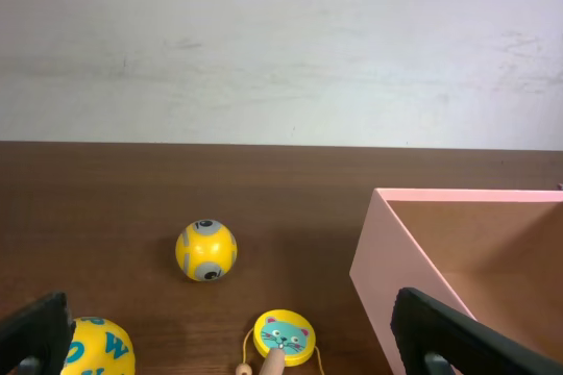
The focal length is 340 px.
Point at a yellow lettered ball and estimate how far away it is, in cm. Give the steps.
Location: (205, 249)
Endpoints: (184, 272), (227, 229)
Size in pixels = sqrt((227 - 184)^2 + (272 - 229)^2) = 61 px
Real size: about 5.7 cm
Depth = focal length * real size / size in pixels = 340 * 5.7 / 61 = 31.8 cm
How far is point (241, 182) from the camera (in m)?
0.504
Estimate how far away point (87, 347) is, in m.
0.204
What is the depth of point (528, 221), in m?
0.311
